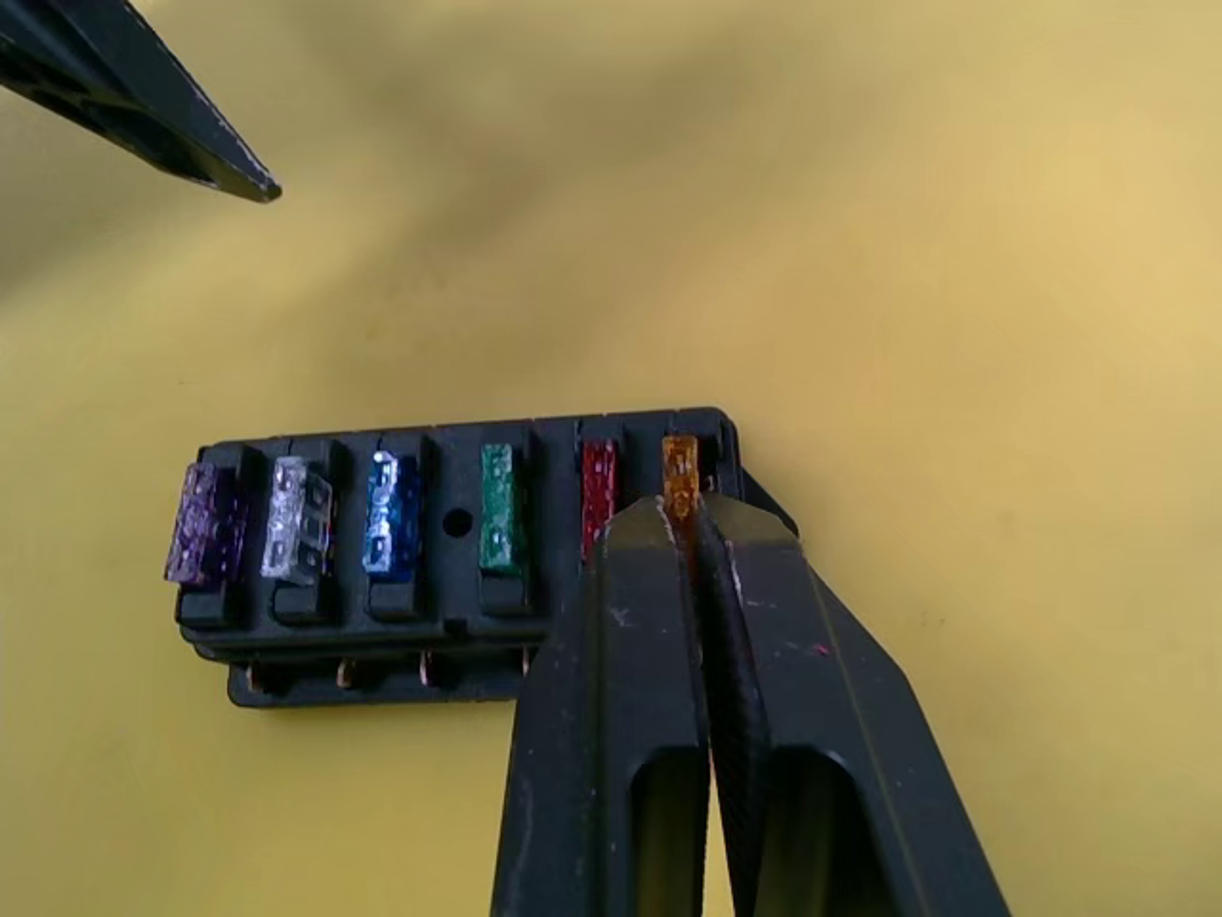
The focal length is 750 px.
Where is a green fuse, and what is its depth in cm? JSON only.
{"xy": [503, 539], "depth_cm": 12.4}
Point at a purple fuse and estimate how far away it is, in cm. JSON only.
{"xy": [210, 526], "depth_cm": 12.8}
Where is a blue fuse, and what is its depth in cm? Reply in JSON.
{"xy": [392, 530], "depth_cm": 12.5}
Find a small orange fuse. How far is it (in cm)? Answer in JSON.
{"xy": [680, 449], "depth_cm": 11.1}
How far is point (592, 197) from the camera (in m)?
0.176
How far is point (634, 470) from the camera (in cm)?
13.5
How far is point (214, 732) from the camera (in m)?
0.143
